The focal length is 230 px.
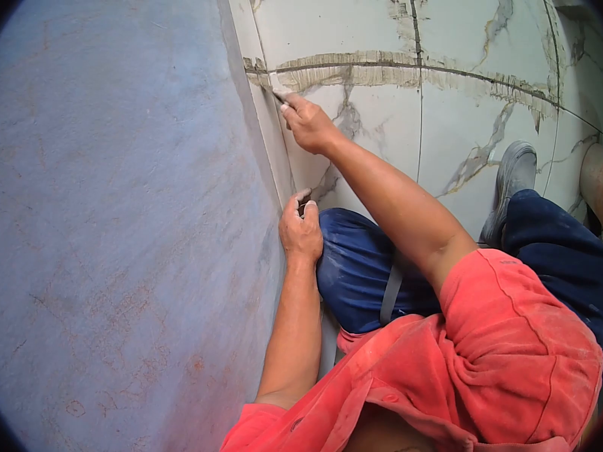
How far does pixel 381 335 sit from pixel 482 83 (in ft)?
1.594

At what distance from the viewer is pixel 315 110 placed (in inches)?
13.31

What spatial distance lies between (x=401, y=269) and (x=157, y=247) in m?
0.359

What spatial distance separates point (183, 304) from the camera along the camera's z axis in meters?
0.191

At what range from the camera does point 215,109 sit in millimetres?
244

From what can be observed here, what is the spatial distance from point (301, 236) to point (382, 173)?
15.7 cm

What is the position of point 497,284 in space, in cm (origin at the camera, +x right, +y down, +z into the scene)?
(18.3, 5.5, 15.4)

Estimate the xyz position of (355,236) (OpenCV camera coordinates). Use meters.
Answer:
(0.090, 0.018, 0.385)

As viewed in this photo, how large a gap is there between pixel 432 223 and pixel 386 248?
0.134 meters

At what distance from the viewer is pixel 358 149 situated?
0.322 m

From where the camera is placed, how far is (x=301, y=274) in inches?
14.20

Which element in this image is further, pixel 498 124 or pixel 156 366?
pixel 498 124

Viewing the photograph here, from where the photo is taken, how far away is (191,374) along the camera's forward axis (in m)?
0.181

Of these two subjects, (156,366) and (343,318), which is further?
(343,318)

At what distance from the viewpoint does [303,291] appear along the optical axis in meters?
0.354

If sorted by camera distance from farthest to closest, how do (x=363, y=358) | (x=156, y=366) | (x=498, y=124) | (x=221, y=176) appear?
(x=498, y=124), (x=221, y=176), (x=363, y=358), (x=156, y=366)

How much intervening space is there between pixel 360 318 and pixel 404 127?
373 millimetres

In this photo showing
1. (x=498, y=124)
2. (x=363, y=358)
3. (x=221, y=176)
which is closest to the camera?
(x=363, y=358)

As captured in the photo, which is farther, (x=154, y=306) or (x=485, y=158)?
(x=485, y=158)

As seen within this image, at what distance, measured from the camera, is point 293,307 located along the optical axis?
345 mm

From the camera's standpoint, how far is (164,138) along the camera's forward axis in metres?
0.173

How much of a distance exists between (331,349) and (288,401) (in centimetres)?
30.1

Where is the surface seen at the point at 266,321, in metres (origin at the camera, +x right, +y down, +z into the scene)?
(-0.056, 0.156, 0.353)
